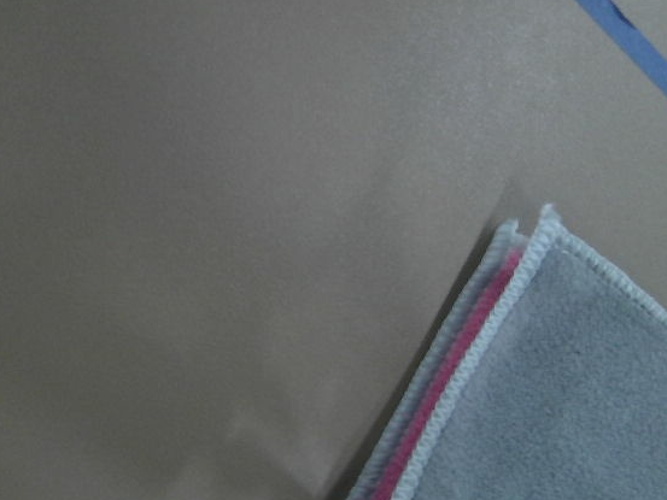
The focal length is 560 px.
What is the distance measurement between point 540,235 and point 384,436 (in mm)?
78

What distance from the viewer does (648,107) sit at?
7.68 inches

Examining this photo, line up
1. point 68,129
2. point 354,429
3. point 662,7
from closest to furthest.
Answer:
point 68,129 < point 354,429 < point 662,7

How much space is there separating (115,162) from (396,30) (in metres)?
0.09

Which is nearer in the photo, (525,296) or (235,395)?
(235,395)

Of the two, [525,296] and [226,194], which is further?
[525,296]

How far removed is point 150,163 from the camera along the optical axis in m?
0.14

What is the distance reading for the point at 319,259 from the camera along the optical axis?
0.523ft

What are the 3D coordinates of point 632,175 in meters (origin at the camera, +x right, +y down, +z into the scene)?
(0.105, -0.026, 0.194)

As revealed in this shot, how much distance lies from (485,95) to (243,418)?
121 millimetres

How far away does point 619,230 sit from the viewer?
19.2 cm

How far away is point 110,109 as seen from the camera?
0.465 feet

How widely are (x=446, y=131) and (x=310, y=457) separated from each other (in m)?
0.10

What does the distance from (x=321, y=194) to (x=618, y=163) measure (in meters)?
0.11

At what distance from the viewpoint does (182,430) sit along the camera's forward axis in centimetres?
14.9

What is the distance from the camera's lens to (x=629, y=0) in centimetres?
19.1

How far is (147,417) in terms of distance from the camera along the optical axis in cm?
14.6

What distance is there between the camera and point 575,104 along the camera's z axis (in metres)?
0.18

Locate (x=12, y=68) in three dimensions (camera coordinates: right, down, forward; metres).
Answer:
(-0.076, -0.043, 0.135)

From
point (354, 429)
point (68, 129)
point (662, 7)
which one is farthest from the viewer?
point (662, 7)

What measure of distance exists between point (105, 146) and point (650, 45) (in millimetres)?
183

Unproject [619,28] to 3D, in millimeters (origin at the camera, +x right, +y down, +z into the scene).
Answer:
(98, -76, 190)

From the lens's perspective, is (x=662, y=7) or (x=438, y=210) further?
(x=662, y=7)
